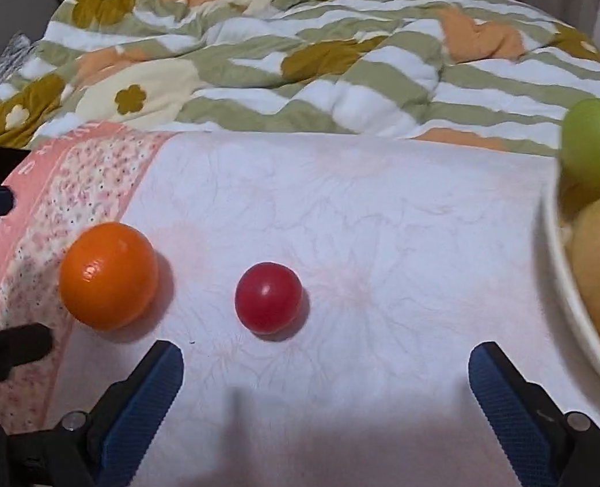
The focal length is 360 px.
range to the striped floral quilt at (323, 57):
56.9 centimetres
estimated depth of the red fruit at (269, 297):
15.4 centimetres
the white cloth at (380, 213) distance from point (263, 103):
43.7 centimetres
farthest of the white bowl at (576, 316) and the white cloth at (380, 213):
the white cloth
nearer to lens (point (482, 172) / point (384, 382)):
point (384, 382)
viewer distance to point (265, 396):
15.3 centimetres
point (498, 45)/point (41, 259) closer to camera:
point (41, 259)
